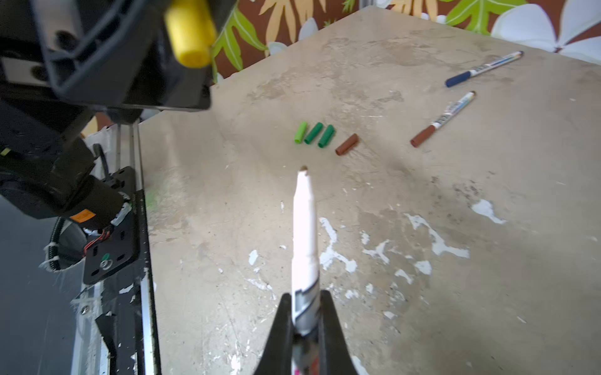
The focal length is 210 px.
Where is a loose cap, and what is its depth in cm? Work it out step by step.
Location: (314, 133)
Edges: (305, 143), (322, 123)
Span in the image = sqrt((322 - 305)^2 + (143 - 123)^2) = 26 px
Physical span ≈ 4.5 cm
Distance = focal length * physical span / span in the image = 210 * 4.5 / 26 = 36.3 cm
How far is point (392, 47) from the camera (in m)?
0.466
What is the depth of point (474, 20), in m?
0.462
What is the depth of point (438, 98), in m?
0.350
